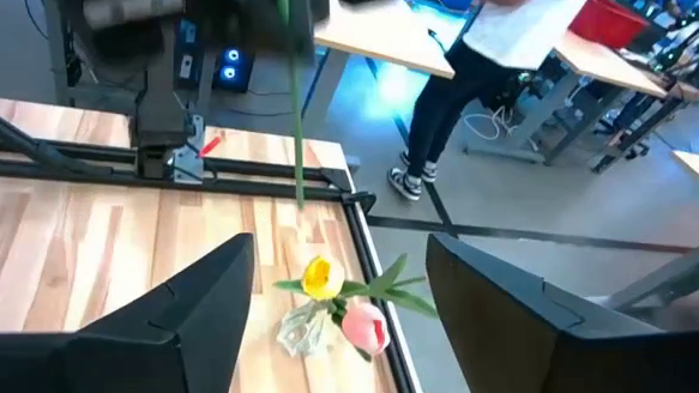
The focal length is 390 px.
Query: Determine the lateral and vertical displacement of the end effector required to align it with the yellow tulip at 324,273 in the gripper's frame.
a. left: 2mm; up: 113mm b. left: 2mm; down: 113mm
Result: b
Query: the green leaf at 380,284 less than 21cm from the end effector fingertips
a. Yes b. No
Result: b
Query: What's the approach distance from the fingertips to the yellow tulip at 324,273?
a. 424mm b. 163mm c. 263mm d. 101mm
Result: b
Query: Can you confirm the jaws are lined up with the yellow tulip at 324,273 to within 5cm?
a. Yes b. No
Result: b
